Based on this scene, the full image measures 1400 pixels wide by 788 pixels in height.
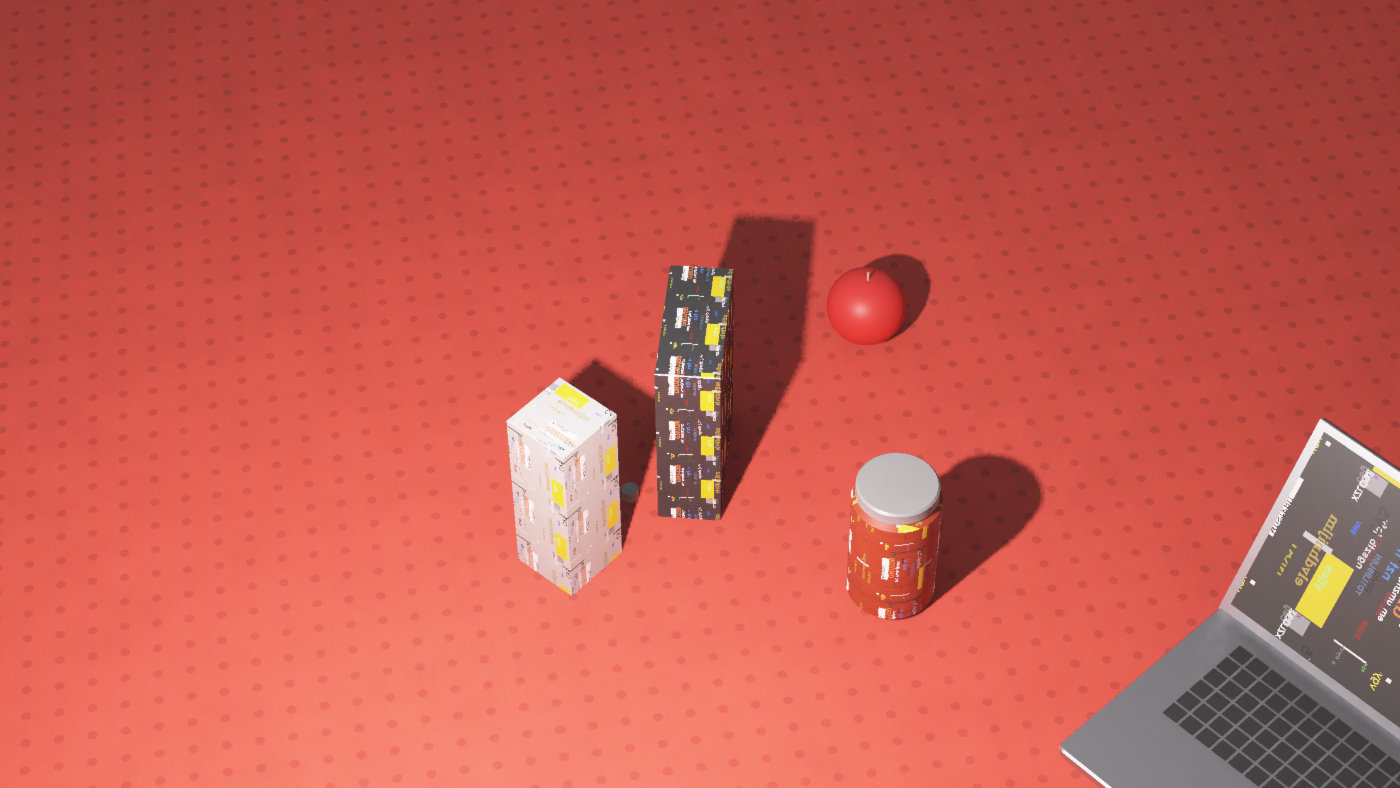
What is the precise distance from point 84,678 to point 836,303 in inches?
32.86

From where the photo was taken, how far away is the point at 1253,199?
2900 millimetres

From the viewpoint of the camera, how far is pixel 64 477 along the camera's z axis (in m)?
2.635

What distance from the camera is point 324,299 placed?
2.802 metres

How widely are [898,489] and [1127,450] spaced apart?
0.342m

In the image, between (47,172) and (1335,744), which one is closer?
(1335,744)

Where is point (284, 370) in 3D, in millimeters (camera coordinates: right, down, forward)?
(-428, -24, 2732)

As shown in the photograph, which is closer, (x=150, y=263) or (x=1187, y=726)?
(x=1187, y=726)

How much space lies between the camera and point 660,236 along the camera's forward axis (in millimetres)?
2864

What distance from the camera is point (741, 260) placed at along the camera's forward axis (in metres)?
2.839

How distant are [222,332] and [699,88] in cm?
63.0

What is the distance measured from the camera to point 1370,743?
2398 millimetres

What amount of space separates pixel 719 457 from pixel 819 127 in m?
0.595

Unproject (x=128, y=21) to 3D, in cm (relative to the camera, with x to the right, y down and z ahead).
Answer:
(-67.1, -43.7, 311.3)

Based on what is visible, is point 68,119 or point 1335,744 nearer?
point 1335,744

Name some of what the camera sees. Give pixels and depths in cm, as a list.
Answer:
- box (565, 485): 241.1 cm

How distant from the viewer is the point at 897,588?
247.0 centimetres

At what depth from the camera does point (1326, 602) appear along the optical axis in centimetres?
243.2
